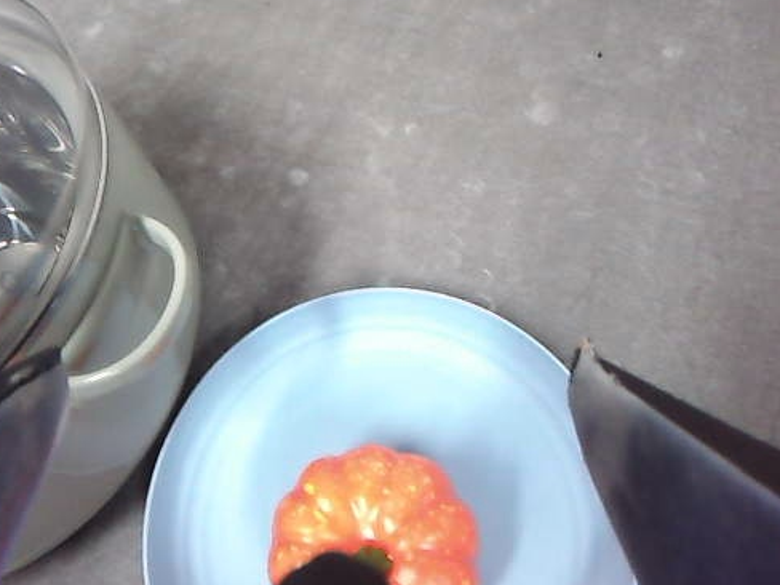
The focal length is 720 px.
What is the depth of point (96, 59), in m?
0.503
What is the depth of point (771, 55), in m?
0.410
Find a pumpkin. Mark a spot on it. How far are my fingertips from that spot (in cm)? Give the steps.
Where the fingertips would meet: at (320, 367), depth ≈ 13.4 cm
Pumpkin: at (376, 510), depth ≈ 26.2 cm
Forward = object depth − fingertip depth = 26.2 − 13.4 = 12.8 cm
Right of the fingertips ≈ 2.0 cm
Down from the fingertips ≈ 7.7 cm
Straight-line distance = √(forward² + right² + down²) = √(12.8² + 2.0² + 7.7²) = 15.1 cm
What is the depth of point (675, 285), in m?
0.348
